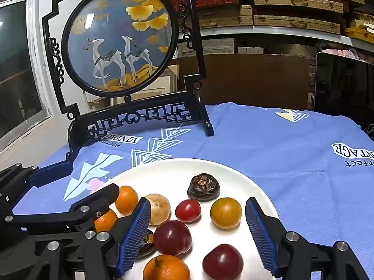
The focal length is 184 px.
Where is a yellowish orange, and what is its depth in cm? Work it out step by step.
Pixel: (225, 212)
Endpoints: (221, 229), (230, 197)
Size in the image = sqrt((230 - 221)^2 + (229 - 197)^2) = 33 px
True size: about 3.7 cm
Distance = focal length * true size / size in the image = 184 * 3.7 / 33 = 20.6 cm
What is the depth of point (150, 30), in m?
0.34
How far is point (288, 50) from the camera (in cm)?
86.7
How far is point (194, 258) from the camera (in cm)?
17.8
